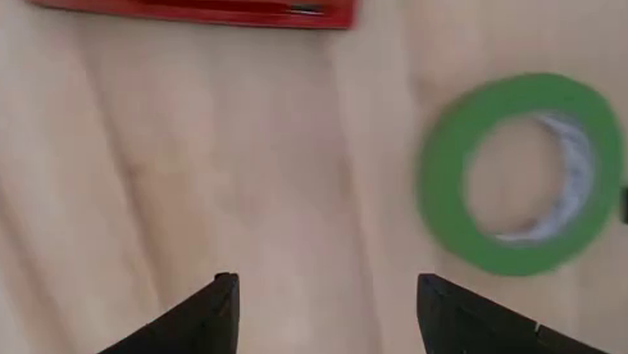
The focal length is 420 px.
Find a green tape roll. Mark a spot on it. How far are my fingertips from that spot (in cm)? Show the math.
Where the fingertips would meet: pixel (332, 296), depth: about 11.0 cm
Green tape roll: pixel (545, 96), depth: about 23.0 cm
Forward = object depth - fingertip depth = 23.0 - 11.0 = 12.0 cm
Right of the fingertips: about 13.1 cm
Down from the fingertips: about -9.0 cm
Total distance = sqrt(forward^2 + right^2 + down^2) = sqrt(12.0^2 + 13.1^2 + (-9.0)^2) = 19.9 cm
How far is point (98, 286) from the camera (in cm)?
26.5
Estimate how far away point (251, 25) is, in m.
0.23
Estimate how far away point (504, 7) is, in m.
0.25
